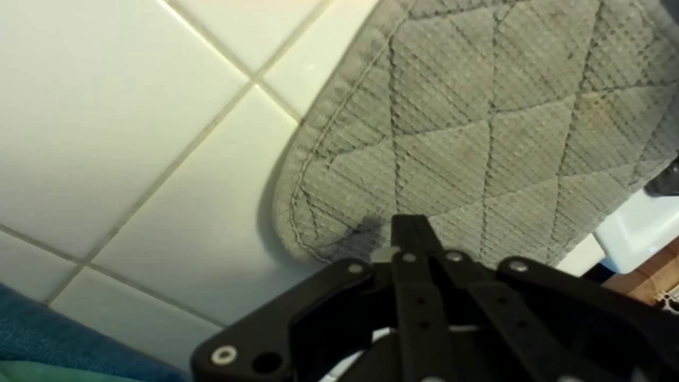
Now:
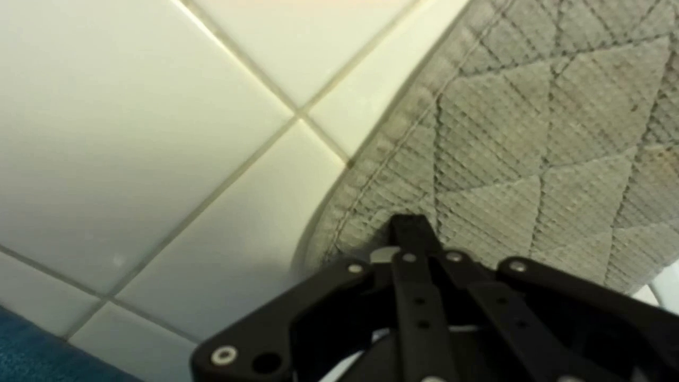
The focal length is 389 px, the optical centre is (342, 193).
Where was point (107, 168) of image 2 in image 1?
[75, 136]
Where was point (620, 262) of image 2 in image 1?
[566, 209]
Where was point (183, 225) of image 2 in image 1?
[152, 189]
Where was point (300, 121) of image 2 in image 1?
[255, 86]
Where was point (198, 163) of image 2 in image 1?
[161, 129]
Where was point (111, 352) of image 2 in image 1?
[92, 316]
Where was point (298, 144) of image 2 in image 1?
[255, 109]
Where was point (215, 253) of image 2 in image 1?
[184, 216]
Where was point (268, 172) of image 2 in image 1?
[229, 136]
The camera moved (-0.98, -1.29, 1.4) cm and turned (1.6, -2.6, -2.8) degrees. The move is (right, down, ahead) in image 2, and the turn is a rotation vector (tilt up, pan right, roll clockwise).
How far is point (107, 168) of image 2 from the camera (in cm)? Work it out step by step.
Same point in image 1: (75, 136)
Lens distortion: small
Without the rotation = (75, 136) rotated by (-1.6, 2.6, 2.8) degrees = (104, 136)
Parallax in y = 136 − 168 = -32 px
Pixels from centre = 136 − 193 = -57 px
Depth = (focal length × move down − pixels from centre × move ahead) / parallax = (389 × (-1.29) − (-57) × 1.4) / (-32) = (-501.81 − (-79.8)) / (-32) = -422.01 / (-32) = 13.2 cm
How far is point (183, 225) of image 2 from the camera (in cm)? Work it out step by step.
Same point in image 1: (152, 189)
Lens distortion: small
Without the rotation = (152, 189) rotated by (-1.6, 2.6, 2.8) degrees = (174, 191)
Parallax in y = 191 − 225 = -34 px
Pixels from centre = 191 − 193 = -2 px
Depth = (focal length × move down − pixels from centre × move ahead) / parallax = (389 × (-1.29) − (-2) × 1.4) / (-34) = (-501.81 − (-2.8)) / (-34) = -499.01 / (-34) = 14.7 cm
